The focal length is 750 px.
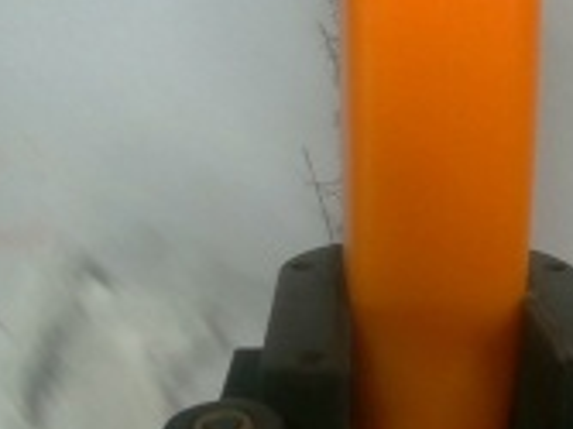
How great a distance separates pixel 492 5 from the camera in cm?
8.1

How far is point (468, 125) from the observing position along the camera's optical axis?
0.08 m

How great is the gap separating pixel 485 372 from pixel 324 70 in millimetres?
102

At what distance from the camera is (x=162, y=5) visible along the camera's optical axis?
0.631ft

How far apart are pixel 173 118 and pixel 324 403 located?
0.12m

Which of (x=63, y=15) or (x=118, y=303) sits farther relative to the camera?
(x=63, y=15)

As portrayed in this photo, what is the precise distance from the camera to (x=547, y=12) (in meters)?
0.16

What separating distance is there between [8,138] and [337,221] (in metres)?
0.09

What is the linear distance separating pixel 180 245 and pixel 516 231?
107mm

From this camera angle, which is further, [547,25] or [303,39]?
[303,39]

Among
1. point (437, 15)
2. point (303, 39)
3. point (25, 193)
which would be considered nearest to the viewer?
point (437, 15)

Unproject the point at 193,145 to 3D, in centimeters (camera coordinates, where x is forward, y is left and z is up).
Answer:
(18.2, 2.1, 1.6)

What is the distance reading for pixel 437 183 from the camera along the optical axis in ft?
0.28

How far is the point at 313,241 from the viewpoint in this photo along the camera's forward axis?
16.6 centimetres

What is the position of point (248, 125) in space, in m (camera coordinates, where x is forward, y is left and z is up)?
(0.177, 0.008, 0.021)

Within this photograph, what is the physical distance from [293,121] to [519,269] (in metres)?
0.10

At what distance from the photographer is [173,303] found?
0.579 ft

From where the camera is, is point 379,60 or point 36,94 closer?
point 379,60

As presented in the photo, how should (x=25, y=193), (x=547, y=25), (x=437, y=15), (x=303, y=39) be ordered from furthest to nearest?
(x=25, y=193) → (x=303, y=39) → (x=547, y=25) → (x=437, y=15)

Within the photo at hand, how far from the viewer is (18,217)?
19.7cm

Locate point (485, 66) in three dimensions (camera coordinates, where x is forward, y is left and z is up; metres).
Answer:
(0.082, -0.022, 0.016)

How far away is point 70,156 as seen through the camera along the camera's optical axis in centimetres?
19.5
